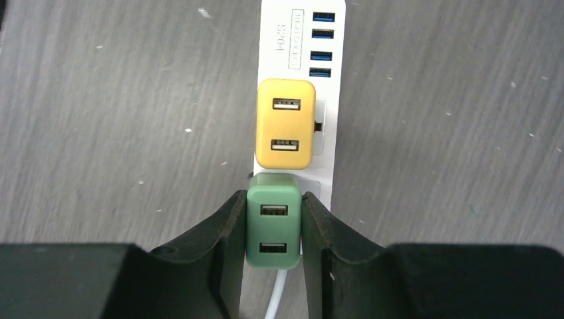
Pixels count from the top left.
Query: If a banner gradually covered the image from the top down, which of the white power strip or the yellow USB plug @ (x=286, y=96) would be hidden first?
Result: the white power strip
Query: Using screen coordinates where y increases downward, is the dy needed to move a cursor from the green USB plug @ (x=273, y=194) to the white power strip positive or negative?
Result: negative
